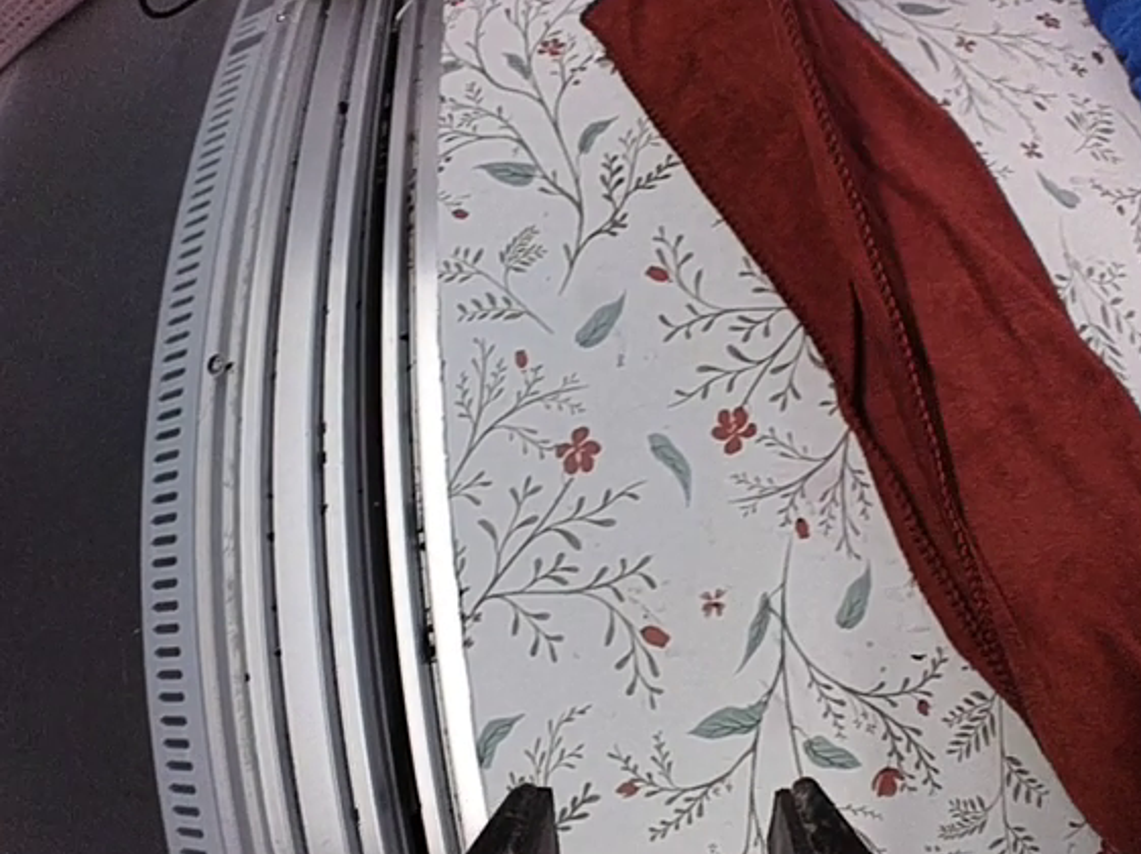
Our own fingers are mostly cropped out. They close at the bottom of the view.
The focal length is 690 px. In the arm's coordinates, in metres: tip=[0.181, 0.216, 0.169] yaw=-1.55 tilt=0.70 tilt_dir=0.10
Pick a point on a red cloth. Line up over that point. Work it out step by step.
Red cloth: pixel (1068, 564)
Going straight down, the gripper lands at: (690, 706)
Error right in the image ≈ 0.158 m
Error up in the image ≈ 0.045 m
Image right, in the arm's axes = (cos(yaw), sin(yaw)) = (cos(-1.55), sin(-1.55)) = (0.021, -1.000)
Image up, in the arm's axes = (-sin(yaw), cos(yaw)) = (1.000, 0.021)
Move = error right · image right + error up · image up = 0.158 · (0.021, -1.000) + 0.045 · (1.000, 0.021) = (0.048, -0.157) m
New position = tip + move = (0.181, 0.216) + (0.048, -0.157) = (0.229, 0.059) m
Distance to move = √(0.048² + (-0.157)²) = 0.164 m
Lined up to begin with (within 0.02 m)? 0.164 ≥ 0.02, so no
